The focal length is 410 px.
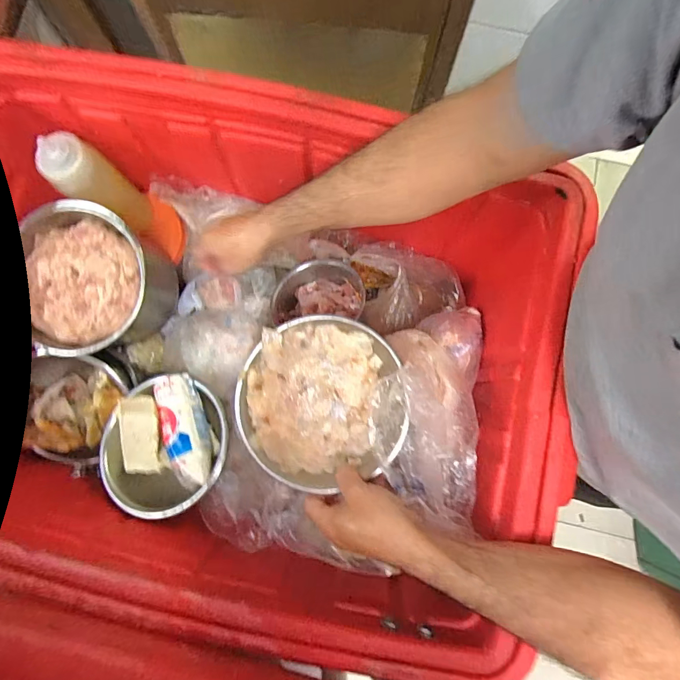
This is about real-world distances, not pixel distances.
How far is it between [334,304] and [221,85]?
0.882 ft

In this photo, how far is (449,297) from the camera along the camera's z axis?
1.919 ft

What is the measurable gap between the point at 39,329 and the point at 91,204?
16.0cm

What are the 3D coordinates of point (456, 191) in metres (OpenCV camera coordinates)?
(0.098, -0.125, 0.342)

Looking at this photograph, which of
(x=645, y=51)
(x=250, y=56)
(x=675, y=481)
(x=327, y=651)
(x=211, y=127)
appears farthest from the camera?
(x=250, y=56)

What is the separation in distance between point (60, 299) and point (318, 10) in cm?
85.1

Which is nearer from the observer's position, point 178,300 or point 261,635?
point 261,635

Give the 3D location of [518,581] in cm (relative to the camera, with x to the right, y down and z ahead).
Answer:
(13.1, 17.7, 29.8)

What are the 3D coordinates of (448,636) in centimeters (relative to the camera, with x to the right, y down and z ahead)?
(9.3, 25.5, 35.0)

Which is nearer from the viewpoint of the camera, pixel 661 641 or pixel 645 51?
pixel 645 51

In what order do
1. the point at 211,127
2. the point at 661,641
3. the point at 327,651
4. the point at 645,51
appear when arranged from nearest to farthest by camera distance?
the point at 645,51, the point at 661,641, the point at 327,651, the point at 211,127

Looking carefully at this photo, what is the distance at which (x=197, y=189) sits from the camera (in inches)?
21.85

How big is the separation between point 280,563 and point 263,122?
45.4cm

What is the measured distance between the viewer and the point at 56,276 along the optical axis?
467 mm

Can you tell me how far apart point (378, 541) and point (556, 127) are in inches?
12.58

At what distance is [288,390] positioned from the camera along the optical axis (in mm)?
442

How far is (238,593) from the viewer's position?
35.8 cm

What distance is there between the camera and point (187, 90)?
1.329ft

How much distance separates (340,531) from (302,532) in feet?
0.35

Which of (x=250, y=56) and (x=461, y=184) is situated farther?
(x=250, y=56)

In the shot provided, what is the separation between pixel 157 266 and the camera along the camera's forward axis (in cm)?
56.4

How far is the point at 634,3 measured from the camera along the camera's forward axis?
0.591 feet

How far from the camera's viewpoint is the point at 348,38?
948 millimetres
